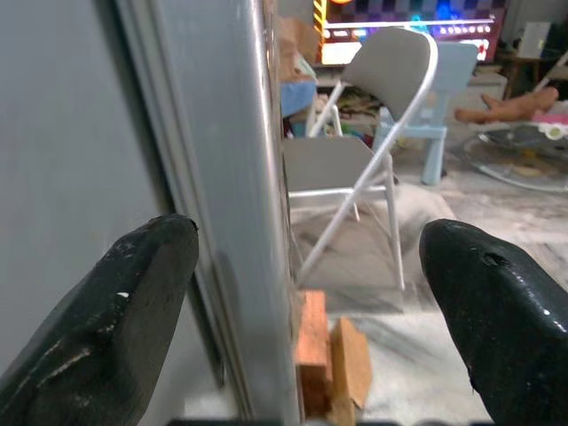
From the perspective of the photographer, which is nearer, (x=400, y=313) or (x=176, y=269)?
(x=176, y=269)

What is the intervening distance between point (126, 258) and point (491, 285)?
0.235 ft

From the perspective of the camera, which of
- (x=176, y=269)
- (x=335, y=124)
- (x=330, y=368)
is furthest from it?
(x=335, y=124)

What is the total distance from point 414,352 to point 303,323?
33.0 cm

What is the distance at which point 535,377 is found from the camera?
0.061 meters

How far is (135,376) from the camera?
6.8cm

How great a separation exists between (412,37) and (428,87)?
0.161m

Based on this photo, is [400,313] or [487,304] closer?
[487,304]

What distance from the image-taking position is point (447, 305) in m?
0.090

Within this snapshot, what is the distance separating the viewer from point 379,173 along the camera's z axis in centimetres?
87.9

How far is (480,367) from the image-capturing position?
75mm

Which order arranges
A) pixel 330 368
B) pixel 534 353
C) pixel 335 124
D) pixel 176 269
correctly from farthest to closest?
pixel 335 124
pixel 330 368
pixel 176 269
pixel 534 353

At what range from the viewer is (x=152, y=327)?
73mm

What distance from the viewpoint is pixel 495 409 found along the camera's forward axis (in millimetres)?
72

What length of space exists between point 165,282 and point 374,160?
0.820 meters

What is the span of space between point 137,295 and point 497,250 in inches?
2.83

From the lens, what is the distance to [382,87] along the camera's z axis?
0.904m

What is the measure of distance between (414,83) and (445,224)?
80.5 centimetres

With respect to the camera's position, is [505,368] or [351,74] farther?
[351,74]

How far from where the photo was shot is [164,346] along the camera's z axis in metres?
0.083

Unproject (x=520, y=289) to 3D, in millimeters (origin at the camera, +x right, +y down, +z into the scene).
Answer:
(42, 14, 64)

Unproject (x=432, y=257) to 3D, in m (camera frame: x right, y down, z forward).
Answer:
(0.040, 0.012, 0.098)

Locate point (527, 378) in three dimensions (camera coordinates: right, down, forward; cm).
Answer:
(4.2, 2.9, 6.2)
